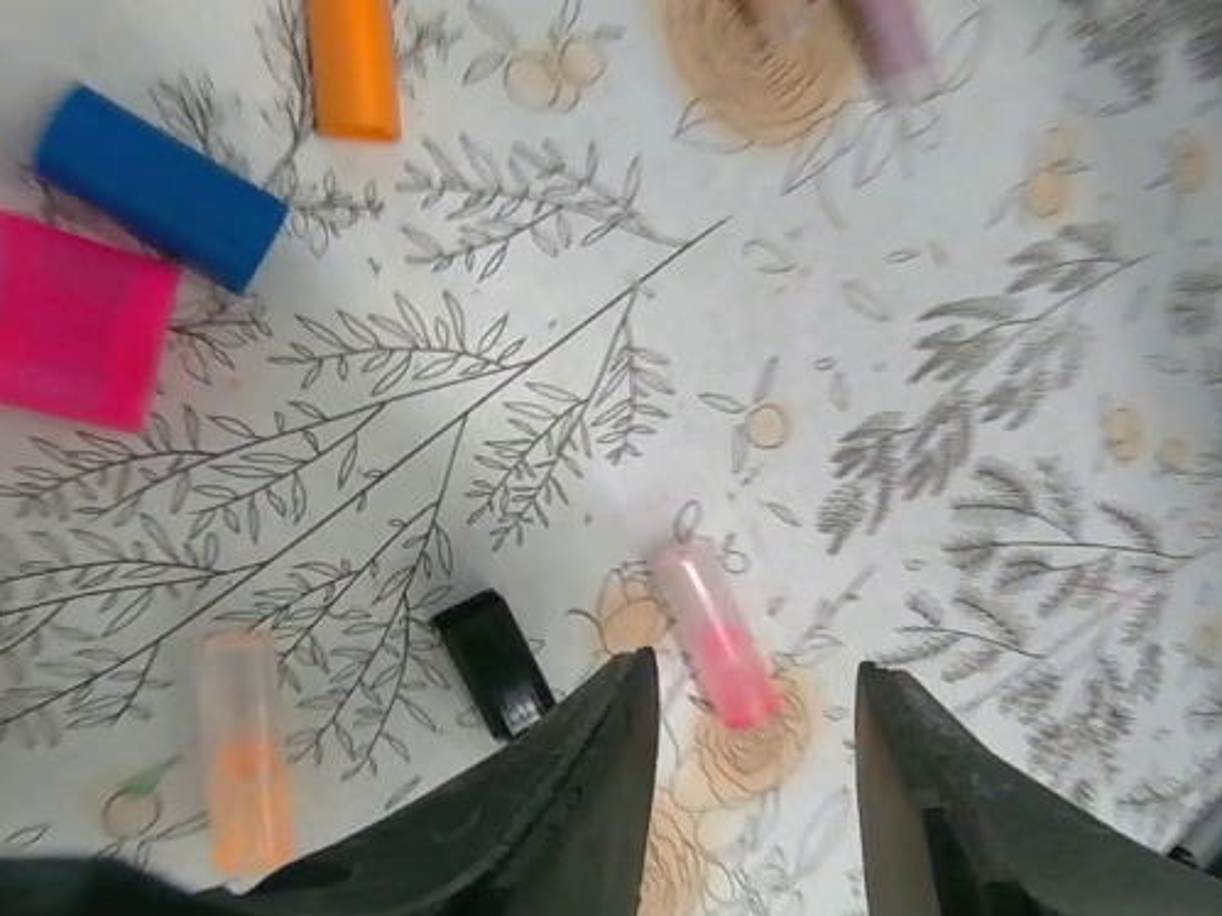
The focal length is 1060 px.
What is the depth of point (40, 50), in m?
0.151
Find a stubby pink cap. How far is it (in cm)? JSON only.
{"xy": [33, 304], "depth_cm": 14.5}
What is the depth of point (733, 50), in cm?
20.1
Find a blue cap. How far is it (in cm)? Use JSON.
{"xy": [182, 204], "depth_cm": 15.1}
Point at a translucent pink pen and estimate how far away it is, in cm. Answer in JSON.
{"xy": [897, 47], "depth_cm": 21.7}
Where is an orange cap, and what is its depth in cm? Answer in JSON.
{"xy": [371, 57], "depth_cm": 16.4}
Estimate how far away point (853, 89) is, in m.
0.214
